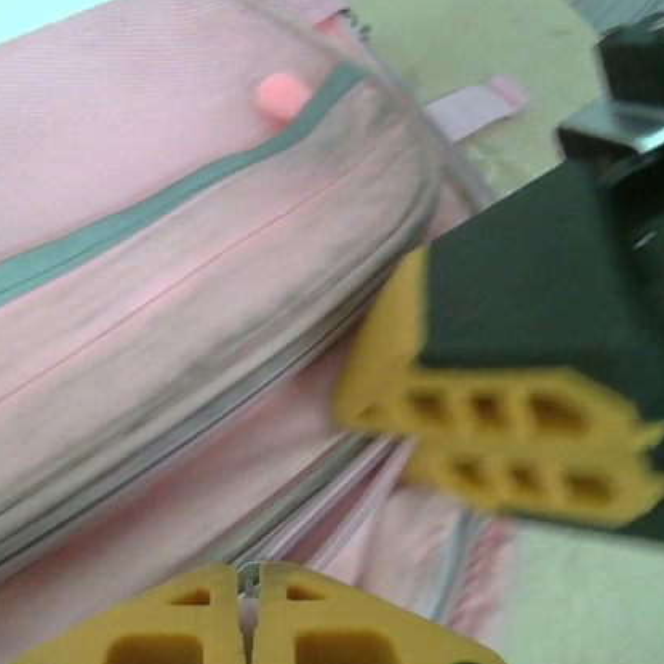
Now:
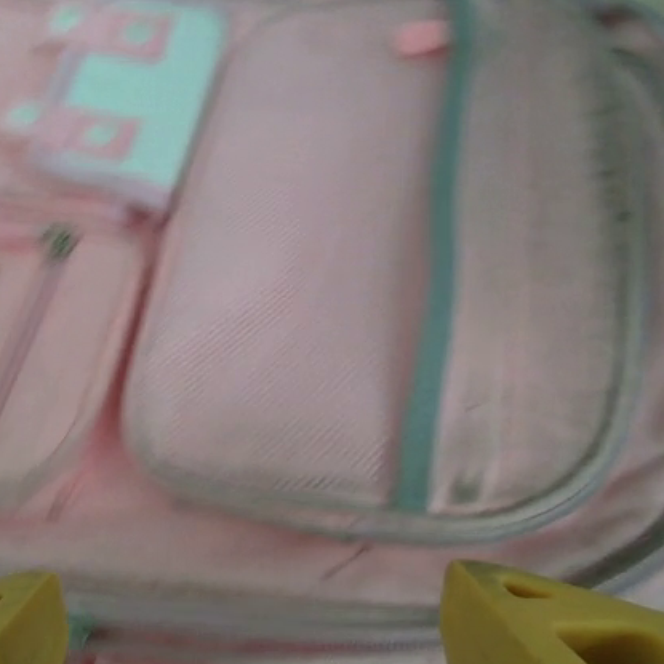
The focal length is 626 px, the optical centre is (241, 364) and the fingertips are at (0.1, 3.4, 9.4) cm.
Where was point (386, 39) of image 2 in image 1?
[259, 76]
